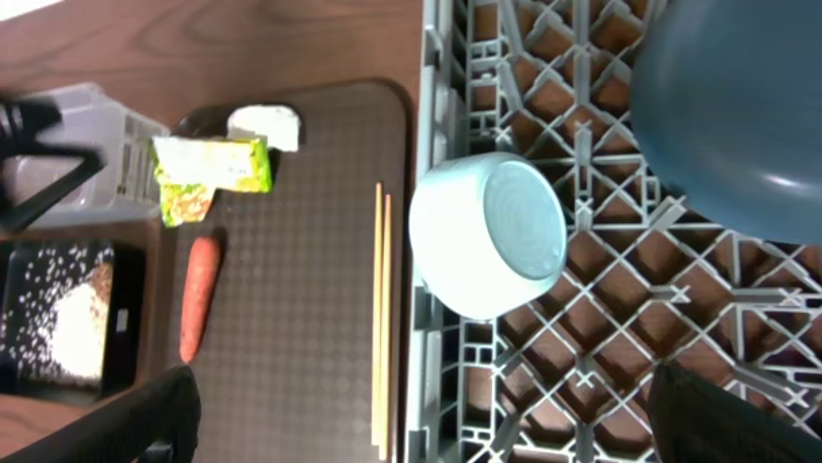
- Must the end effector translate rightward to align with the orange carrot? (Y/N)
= N
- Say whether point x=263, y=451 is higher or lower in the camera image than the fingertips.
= lower
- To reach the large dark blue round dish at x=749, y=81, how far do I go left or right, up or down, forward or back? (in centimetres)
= 18.0 right, 5.1 up, 19.0 forward
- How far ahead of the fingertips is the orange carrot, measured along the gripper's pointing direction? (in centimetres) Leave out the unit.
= 32.8
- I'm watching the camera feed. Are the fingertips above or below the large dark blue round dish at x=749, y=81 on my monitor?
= below
